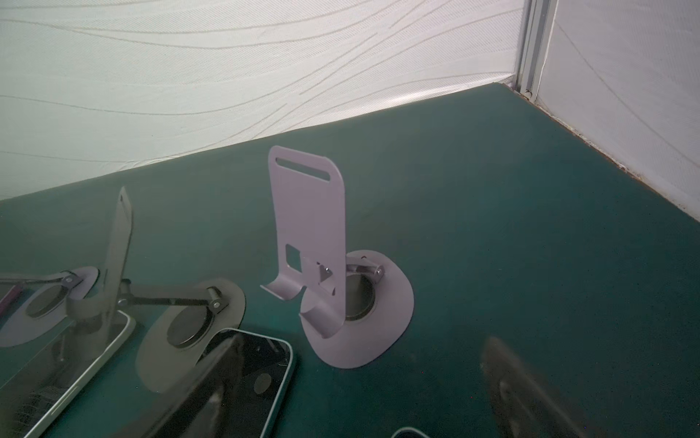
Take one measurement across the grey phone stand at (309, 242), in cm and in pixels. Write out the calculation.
Real span ≈ 12.6 cm
Opposite edges: (270, 181), (380, 354)
Span in the image = √((380 - 270)² + (354 - 181)²) = 205 px
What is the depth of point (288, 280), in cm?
16.0
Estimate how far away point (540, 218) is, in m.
0.21
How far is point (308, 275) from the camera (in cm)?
14.8
